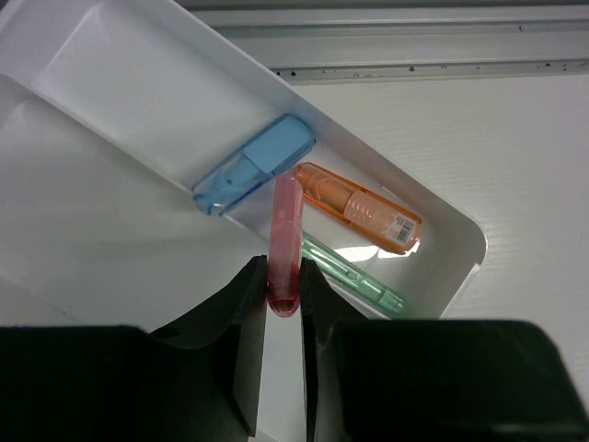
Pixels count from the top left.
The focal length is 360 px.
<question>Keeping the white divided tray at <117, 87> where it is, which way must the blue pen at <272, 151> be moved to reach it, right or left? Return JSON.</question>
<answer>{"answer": "left"}</answer>
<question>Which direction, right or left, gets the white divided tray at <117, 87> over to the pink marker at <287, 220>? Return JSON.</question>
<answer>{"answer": "right"}</answer>
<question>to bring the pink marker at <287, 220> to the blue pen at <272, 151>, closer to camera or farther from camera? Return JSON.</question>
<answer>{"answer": "farther"}</answer>
